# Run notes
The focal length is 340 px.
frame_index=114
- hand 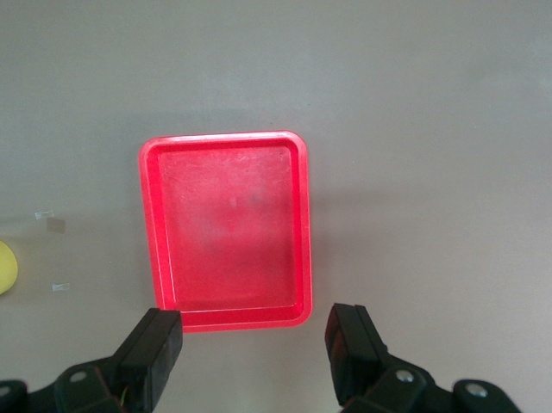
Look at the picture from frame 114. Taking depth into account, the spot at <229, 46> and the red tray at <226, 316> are 451mm apart.
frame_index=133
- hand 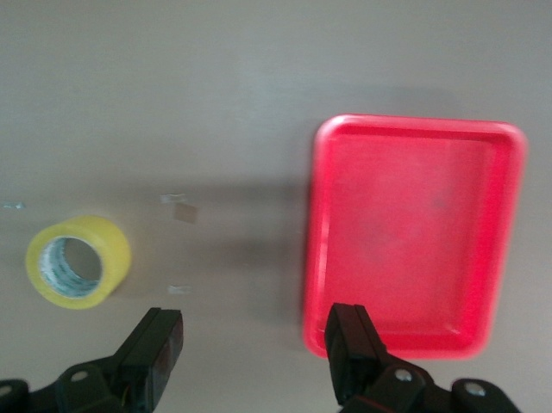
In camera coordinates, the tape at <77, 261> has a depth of 454mm.
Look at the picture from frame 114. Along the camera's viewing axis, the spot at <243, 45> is 519mm out.
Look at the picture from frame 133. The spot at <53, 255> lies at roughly 423mm from the camera.
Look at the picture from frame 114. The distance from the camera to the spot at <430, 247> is 589mm.
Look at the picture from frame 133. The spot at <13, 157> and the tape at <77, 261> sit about 155mm from each other.
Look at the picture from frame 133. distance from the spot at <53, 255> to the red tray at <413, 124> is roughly 485mm
